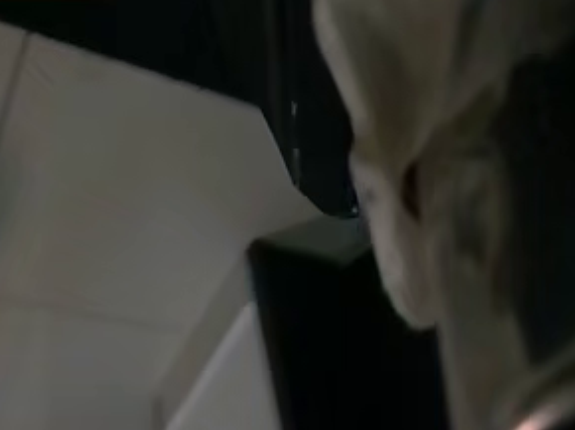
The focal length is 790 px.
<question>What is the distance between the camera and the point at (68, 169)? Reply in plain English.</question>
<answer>The z-distance from the camera to the point at (68, 169) is 86.2cm.</answer>
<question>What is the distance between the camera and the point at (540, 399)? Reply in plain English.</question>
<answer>The z-distance from the camera to the point at (540, 399) is 7.5cm.</answer>
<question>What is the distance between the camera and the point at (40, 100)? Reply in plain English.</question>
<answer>The z-distance from the camera to the point at (40, 100) is 81.8cm.</answer>
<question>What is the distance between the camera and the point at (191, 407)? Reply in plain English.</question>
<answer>The z-distance from the camera to the point at (191, 407) is 98.8cm.</answer>
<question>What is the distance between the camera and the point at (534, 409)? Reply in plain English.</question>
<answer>The z-distance from the camera to the point at (534, 409) is 7.6cm.</answer>
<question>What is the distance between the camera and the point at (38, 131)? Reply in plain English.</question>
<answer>The z-distance from the camera to the point at (38, 131) is 83.5cm.</answer>
